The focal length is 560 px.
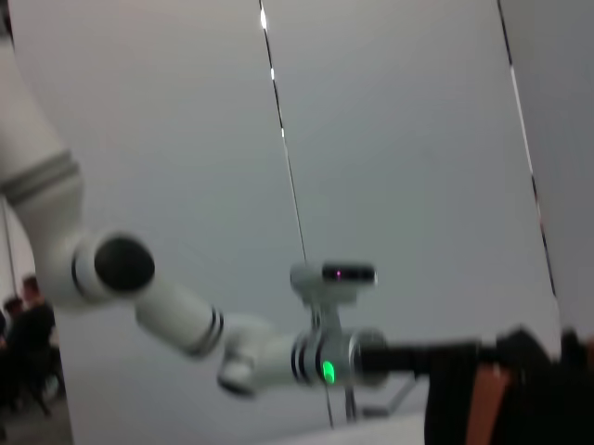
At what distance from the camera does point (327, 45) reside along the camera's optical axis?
90.9 centimetres

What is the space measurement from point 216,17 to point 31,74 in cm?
28.8

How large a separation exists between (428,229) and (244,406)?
0.402m

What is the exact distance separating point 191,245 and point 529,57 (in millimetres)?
627

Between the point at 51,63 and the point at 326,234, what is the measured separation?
1.583 feet

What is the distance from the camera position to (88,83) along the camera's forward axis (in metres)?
0.843

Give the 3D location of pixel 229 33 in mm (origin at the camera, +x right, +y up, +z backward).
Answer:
(-115, 297, -884)

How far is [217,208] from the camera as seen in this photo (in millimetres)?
864

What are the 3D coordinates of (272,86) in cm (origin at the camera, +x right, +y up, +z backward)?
(-4.9, 21.7, -89.0)

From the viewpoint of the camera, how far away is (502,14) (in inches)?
37.94

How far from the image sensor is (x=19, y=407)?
3108mm

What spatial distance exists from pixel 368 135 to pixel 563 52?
0.328 meters

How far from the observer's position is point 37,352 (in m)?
3.131

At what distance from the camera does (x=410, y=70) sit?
0.929 m

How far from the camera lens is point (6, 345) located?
3.007 meters

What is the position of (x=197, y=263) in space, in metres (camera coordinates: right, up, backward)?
(-0.162, -0.061, -0.856)

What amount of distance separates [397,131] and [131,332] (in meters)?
0.520

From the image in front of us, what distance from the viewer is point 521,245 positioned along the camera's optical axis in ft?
3.085
